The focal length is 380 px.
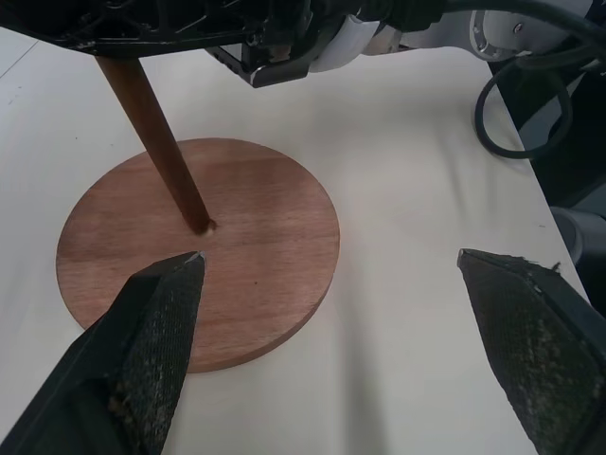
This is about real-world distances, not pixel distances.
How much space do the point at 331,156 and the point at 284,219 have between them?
0.238 ft

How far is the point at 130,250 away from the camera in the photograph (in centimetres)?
18.8

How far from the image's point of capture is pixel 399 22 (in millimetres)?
136

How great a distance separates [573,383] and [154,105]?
0.13 metres

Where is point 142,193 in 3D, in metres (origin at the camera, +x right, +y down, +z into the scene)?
(-0.091, -0.020, 0.210)

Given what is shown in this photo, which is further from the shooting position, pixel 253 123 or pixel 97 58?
pixel 253 123

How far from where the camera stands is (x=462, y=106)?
291 mm

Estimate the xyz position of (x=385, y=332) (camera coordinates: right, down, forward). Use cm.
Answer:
(4.0, 5.1, 18.3)

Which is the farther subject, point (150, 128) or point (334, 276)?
point (334, 276)

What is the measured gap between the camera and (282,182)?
219mm

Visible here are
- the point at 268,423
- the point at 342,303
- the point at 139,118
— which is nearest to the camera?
the point at 139,118

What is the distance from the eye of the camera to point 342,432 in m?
0.16

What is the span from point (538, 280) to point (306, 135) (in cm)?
21.3

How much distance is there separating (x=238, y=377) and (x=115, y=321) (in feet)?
0.38

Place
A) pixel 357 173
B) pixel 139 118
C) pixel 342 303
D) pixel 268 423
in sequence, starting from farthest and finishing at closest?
pixel 357 173 → pixel 342 303 → pixel 268 423 → pixel 139 118

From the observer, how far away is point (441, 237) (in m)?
0.22

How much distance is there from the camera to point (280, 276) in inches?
7.21

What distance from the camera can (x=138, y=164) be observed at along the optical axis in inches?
8.82

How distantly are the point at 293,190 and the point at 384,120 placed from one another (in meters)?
0.11

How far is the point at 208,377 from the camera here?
166 mm

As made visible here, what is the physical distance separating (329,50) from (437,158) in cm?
14.1

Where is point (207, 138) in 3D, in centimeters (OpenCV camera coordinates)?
(-6.2, -5.8, 24.1)

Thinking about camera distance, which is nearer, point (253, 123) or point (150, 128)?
point (150, 128)
